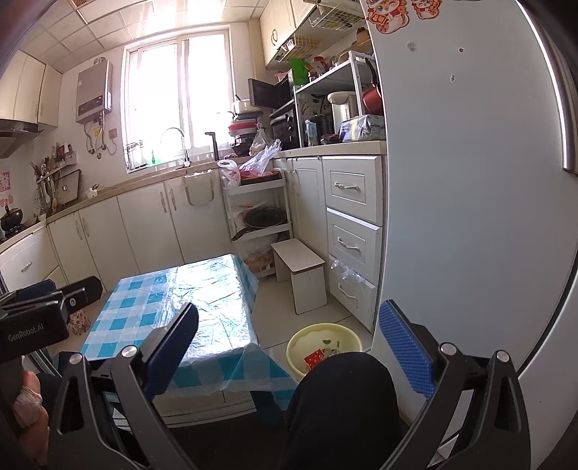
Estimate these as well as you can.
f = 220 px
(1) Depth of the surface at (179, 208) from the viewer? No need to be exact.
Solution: 4 feet.
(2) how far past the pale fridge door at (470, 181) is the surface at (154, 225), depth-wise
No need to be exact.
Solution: 3 feet.
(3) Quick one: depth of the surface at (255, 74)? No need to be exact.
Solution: 5 feet.
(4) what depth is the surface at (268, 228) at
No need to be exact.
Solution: 4 feet.
